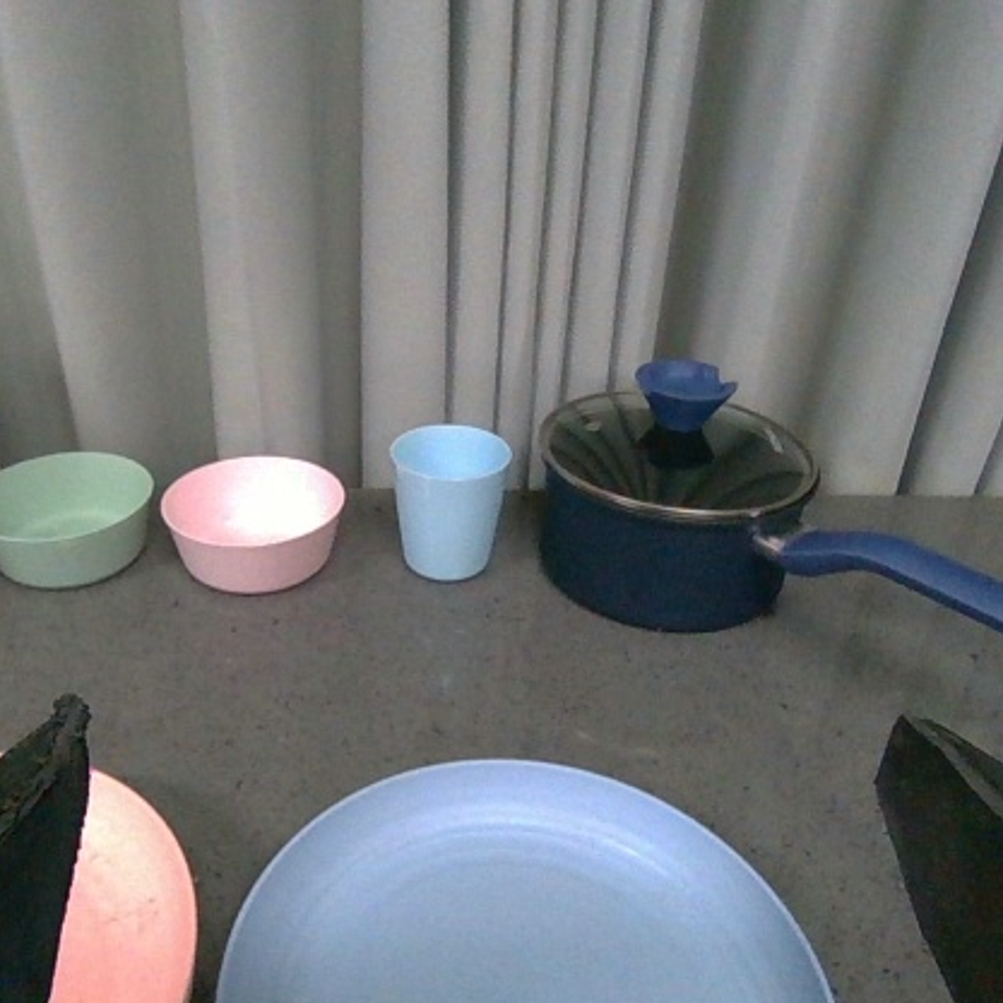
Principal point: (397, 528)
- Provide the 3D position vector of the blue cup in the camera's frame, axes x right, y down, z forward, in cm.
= 3.4, -4.1, 64.0
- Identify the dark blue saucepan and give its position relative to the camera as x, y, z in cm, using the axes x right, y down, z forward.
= 15.9, -2.1, 54.6
